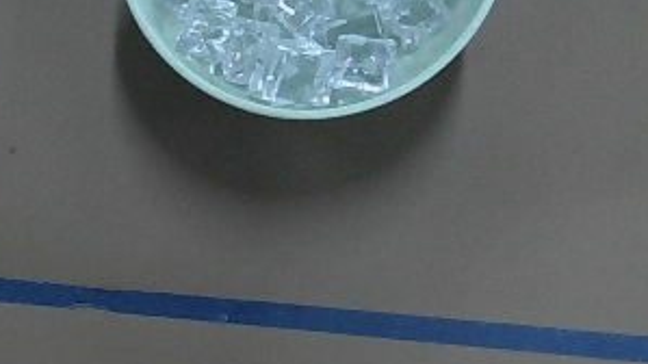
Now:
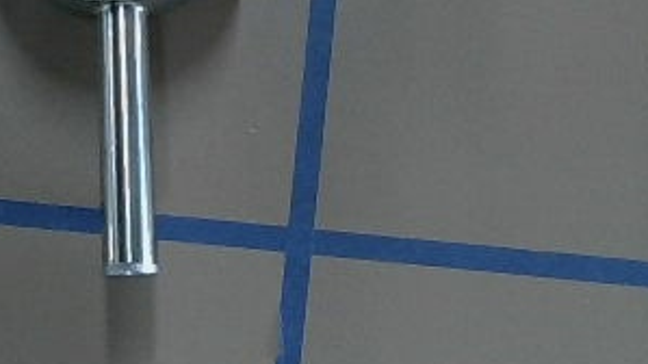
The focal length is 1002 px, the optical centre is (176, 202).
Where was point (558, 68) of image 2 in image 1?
out of view
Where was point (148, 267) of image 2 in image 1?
out of view
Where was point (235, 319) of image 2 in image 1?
out of view
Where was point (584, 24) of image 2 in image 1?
out of view
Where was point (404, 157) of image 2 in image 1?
out of view
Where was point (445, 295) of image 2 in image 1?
out of view
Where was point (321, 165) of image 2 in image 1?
out of view
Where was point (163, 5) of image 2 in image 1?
out of view
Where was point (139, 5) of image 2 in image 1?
out of view
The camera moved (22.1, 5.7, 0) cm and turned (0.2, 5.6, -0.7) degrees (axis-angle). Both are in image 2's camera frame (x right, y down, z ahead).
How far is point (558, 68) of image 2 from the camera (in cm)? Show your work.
In image 1: out of view, so can't triangulate
Estimated depth ≈ 38.7 cm
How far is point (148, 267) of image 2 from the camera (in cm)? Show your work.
In image 1: out of view, so can't triangulate
Estimated depth ≈ 33.1 cm
